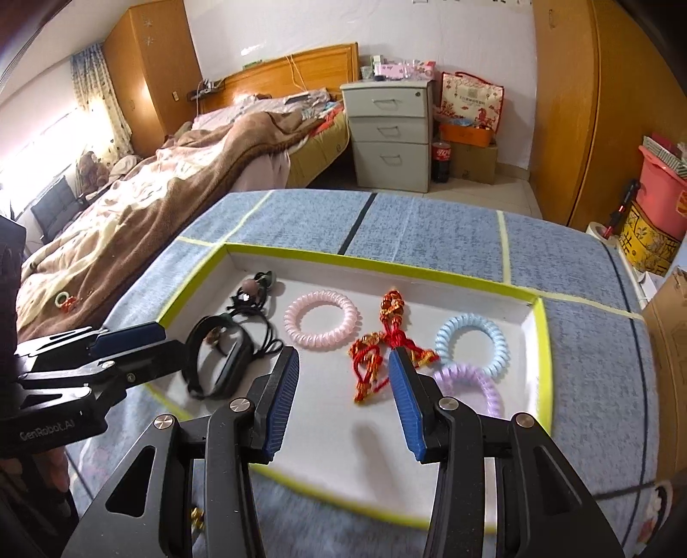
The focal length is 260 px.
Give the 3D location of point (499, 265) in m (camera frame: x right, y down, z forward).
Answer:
(0.143, -0.021, 0.208)

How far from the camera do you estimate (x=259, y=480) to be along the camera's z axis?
124 millimetres

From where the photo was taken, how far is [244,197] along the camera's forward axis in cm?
37.2

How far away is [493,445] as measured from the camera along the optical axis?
0.199 ft

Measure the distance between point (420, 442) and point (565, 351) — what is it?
0.167 meters

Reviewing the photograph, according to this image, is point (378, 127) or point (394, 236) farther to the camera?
point (378, 127)

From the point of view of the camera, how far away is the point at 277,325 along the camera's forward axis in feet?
0.664

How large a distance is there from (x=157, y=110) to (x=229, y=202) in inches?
79.22

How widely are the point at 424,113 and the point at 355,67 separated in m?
0.618

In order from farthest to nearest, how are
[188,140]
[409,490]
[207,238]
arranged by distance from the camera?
1. [188,140]
2. [207,238]
3. [409,490]

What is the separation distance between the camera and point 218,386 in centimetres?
15.4

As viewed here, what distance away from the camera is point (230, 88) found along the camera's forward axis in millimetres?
1479

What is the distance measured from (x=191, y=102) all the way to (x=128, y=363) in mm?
2464

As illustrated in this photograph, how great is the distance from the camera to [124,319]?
234 mm

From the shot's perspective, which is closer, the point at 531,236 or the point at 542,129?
the point at 531,236

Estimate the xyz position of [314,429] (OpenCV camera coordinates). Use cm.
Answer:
(-1.7, 8.6, 14.5)

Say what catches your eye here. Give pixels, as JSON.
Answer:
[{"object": "bed", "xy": [150, 193]}, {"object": "pink coil ring", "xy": [321, 317]}, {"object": "blue coil ring", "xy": [472, 343]}, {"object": "purple coil ring", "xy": [472, 386]}, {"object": "black band", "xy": [232, 365]}]

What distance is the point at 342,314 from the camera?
0.658 feet
